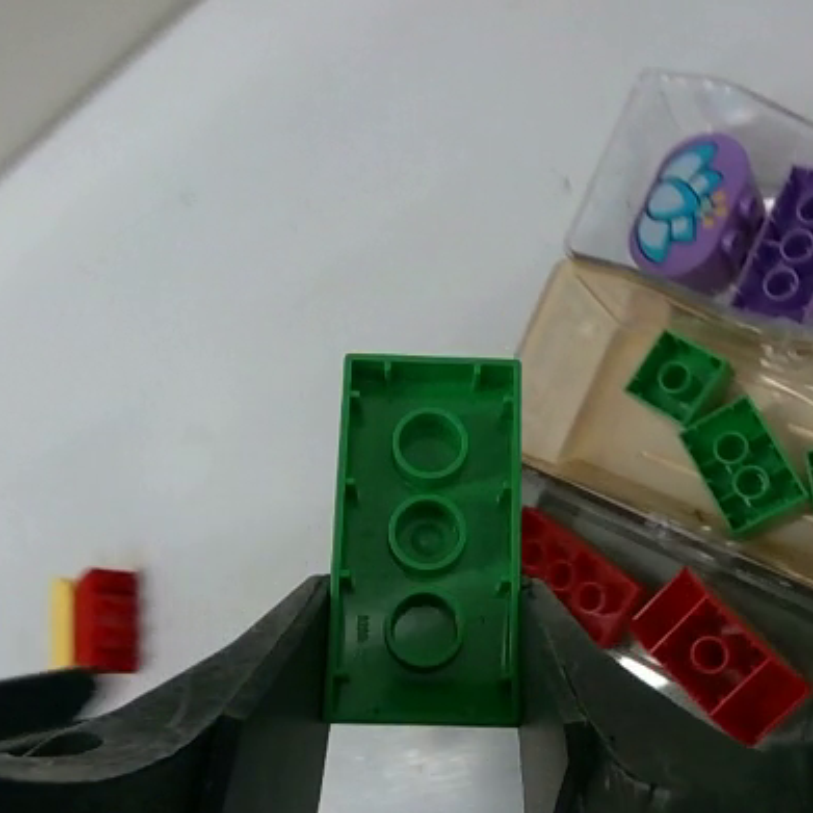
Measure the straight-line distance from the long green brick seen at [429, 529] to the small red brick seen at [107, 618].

Around 40.1 centimeters

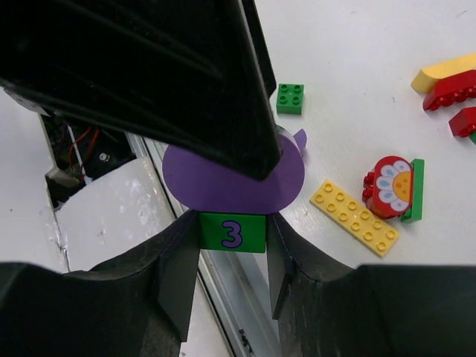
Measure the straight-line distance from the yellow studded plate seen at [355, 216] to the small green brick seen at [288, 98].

Around 16.0 centimeters

